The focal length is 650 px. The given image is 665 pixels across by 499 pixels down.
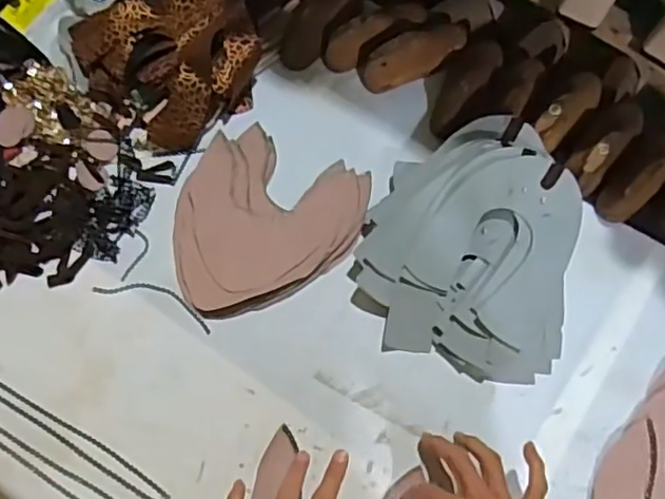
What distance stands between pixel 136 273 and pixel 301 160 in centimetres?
22.0

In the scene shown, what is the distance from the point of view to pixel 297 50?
0.77 meters

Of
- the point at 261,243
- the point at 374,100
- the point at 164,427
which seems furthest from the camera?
the point at 374,100

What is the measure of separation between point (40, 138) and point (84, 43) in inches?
4.63

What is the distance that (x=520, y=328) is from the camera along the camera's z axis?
24.84 inches

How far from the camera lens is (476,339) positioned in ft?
2.07

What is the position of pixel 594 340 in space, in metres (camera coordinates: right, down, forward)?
(0.262, 0.092, 0.670)

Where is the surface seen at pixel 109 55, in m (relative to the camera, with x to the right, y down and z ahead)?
(-0.250, -0.216, 0.711)

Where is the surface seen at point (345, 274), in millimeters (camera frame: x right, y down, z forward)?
(12, 27, 676)

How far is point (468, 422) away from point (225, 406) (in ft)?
0.77

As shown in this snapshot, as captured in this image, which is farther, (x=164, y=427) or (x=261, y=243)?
(x=261, y=243)

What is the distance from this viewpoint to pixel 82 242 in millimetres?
683

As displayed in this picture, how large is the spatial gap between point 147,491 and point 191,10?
50.7cm

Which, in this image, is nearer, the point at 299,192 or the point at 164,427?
the point at 164,427

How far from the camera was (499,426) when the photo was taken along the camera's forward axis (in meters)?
0.63

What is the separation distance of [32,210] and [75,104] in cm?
13.1

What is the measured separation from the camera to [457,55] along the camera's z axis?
0.78 meters

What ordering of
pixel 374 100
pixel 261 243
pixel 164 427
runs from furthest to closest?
1. pixel 374 100
2. pixel 261 243
3. pixel 164 427

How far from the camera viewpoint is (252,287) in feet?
2.18

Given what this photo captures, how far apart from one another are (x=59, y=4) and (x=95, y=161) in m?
0.19

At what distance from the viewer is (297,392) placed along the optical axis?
633 millimetres

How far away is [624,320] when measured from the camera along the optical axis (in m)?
0.68
